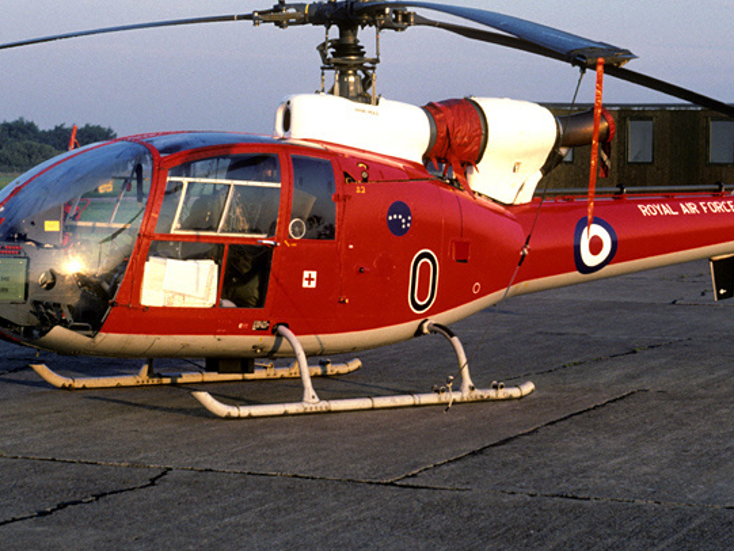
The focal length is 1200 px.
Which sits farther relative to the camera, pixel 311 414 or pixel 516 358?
pixel 516 358

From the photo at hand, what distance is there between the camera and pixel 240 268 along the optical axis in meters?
9.27

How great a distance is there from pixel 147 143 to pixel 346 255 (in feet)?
6.09

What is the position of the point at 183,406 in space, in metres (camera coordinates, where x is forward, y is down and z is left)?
(9.74, 1.07, 1.49)

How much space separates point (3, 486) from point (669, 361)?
24.3 feet

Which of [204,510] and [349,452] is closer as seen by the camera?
[204,510]

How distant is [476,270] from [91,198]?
3.59m

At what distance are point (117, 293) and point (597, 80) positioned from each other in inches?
149

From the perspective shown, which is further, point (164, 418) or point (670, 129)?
point (670, 129)

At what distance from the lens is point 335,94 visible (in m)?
10.2

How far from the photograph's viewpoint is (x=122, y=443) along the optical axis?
835 cm

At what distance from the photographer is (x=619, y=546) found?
19.9ft

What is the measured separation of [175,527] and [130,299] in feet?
9.51

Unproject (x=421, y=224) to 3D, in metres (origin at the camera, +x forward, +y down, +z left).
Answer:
(10.21, -0.44, -0.46)

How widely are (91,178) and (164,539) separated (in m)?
3.61

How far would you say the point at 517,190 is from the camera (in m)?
11.1

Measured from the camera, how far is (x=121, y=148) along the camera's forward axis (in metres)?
9.14

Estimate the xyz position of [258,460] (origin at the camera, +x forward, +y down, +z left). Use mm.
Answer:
(7862, 1215, 713)

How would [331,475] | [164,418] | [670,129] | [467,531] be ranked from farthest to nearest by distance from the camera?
[670,129], [164,418], [331,475], [467,531]

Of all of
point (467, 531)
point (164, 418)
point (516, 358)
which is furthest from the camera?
point (516, 358)

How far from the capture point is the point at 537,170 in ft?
36.6

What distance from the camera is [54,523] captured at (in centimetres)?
638

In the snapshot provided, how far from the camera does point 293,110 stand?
9.93m
